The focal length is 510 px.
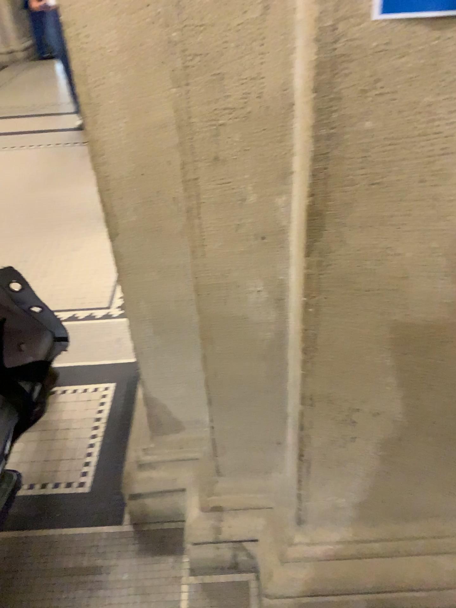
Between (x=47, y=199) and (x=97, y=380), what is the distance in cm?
198

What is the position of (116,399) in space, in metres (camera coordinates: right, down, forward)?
(-0.42, 0.36, 1.91)

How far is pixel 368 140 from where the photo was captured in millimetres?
648

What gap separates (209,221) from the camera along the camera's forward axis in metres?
0.86

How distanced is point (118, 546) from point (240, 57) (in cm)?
131

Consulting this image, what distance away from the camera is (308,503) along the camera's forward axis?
1.11 metres

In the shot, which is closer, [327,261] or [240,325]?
[327,261]

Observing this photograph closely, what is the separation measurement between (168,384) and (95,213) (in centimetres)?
227

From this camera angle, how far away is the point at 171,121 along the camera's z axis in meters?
0.92

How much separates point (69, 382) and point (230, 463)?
3.28 feet

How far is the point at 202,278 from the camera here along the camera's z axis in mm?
927

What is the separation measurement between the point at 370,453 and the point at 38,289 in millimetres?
1986

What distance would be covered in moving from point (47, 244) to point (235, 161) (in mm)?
2410

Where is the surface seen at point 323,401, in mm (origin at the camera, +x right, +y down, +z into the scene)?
(171, 181, 923)

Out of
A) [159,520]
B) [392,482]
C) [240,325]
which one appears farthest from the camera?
[159,520]

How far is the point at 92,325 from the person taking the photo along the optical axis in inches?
90.4

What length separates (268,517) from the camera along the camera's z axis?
1.24 m

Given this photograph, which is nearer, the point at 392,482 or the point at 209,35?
the point at 209,35

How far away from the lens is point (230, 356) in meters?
1.04

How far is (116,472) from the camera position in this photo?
64.6 inches

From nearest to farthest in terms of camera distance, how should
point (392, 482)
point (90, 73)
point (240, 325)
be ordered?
point (90, 73) → point (240, 325) → point (392, 482)

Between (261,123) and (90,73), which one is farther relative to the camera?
(90,73)

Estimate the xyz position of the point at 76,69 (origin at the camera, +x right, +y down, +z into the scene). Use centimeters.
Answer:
(-26, -40, 86)
